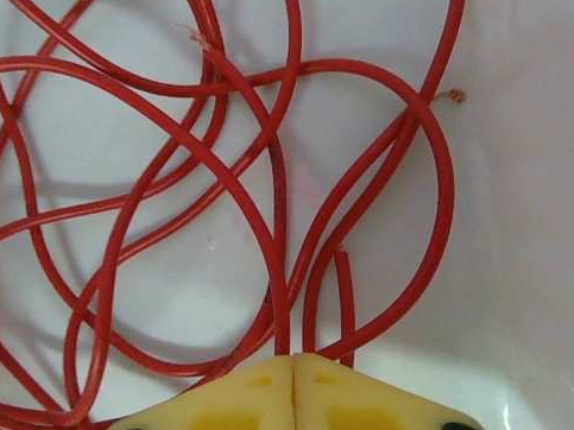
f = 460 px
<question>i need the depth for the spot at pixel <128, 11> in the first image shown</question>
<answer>0.122 meters or so.</answer>
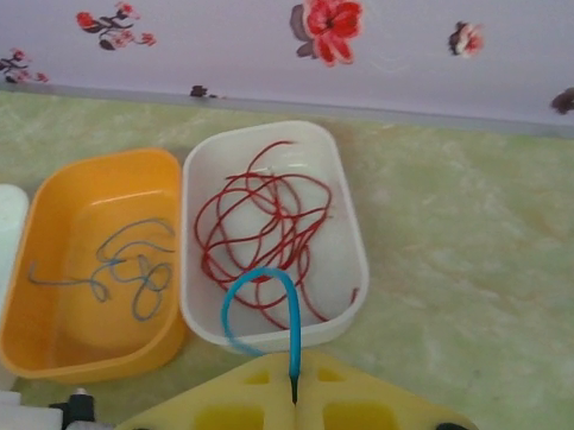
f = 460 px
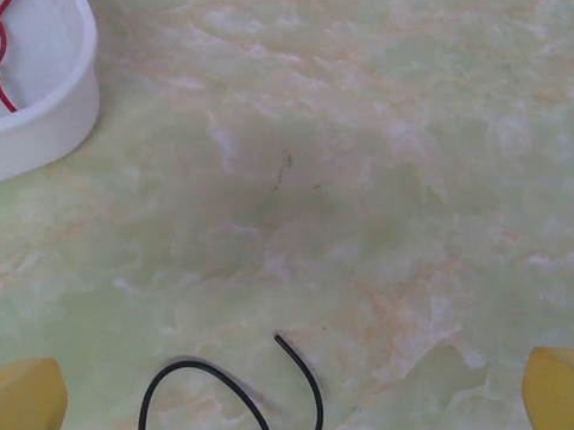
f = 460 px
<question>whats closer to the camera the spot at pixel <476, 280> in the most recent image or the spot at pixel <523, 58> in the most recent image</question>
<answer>The spot at pixel <476, 280> in the most recent image is closest.</answer>
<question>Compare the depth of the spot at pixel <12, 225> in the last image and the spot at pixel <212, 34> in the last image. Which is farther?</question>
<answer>The spot at pixel <212, 34> in the last image lies farther out.</answer>
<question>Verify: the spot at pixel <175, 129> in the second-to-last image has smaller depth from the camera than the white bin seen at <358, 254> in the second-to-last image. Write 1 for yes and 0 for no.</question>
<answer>0</answer>
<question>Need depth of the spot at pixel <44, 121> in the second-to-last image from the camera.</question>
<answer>Looks like 0.673 meters.</answer>
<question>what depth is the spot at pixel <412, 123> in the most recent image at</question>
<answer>Close to 0.301 meters.</answer>
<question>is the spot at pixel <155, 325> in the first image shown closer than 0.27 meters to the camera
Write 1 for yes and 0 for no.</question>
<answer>1</answer>
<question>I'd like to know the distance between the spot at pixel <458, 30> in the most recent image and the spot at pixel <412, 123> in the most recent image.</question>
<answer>Around 0.097 meters, point to point.</answer>
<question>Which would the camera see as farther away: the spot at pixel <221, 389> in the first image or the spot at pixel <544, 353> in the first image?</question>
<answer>The spot at pixel <544, 353> in the first image lies farther out.</answer>
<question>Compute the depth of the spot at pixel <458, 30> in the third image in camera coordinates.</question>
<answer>Roughly 0.337 meters from the viewpoint.</answer>
